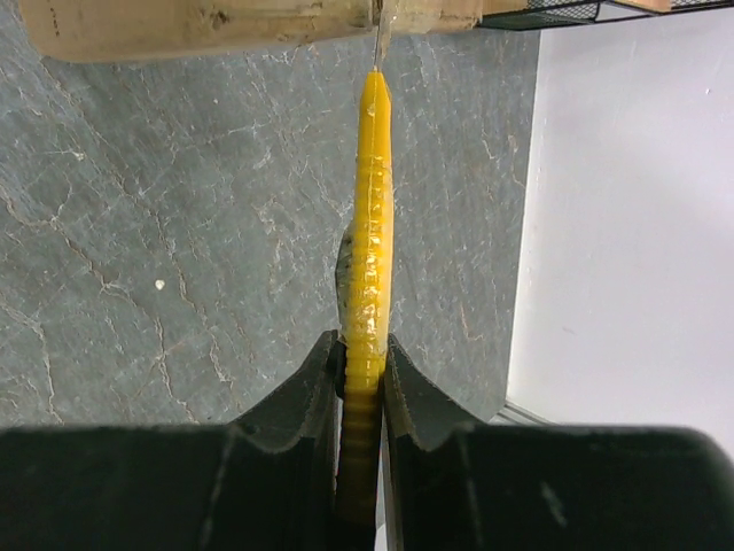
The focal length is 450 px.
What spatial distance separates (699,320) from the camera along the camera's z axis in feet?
1.99

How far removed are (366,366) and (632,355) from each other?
0.72m

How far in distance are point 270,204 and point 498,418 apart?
0.68m

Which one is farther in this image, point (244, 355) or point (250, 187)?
point (244, 355)

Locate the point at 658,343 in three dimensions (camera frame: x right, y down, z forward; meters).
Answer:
(0.432, 0.099, 0.653)

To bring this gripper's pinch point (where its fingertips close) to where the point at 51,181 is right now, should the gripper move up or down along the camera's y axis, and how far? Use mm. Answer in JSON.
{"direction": "up", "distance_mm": 76}

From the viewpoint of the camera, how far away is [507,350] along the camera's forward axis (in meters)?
0.80

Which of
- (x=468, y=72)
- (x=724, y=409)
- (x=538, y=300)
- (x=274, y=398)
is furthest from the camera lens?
(x=538, y=300)

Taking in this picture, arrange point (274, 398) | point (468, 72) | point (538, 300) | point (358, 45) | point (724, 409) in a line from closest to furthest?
point (274, 398)
point (358, 45)
point (468, 72)
point (724, 409)
point (538, 300)

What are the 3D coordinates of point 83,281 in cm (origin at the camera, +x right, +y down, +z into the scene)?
(-18.1, 0.3, 28.5)

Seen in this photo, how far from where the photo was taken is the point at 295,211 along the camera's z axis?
38.9 cm

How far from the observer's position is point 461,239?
0.59 meters

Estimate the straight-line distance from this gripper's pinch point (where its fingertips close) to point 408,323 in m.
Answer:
0.41

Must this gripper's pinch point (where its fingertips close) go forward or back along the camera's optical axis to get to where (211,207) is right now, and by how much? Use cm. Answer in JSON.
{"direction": "forward", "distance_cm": 18.5}

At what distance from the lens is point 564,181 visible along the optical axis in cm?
67.2

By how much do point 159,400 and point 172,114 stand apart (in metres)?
0.21

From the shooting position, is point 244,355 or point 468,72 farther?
point 468,72

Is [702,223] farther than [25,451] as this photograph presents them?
Yes

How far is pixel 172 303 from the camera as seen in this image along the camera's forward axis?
13.06 inches

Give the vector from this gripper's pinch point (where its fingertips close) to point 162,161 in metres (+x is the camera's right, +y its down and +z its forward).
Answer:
(-0.134, -0.098, 0.151)

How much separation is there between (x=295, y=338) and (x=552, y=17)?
41.3 cm

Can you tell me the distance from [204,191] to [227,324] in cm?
11.1

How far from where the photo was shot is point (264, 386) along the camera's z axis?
1.369 feet

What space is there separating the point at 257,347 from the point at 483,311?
402mm

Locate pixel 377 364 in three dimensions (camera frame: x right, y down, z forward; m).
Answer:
(0.003, 0.020, 0.103)

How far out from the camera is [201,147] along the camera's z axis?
1.038 ft

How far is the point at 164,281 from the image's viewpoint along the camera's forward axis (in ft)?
1.06
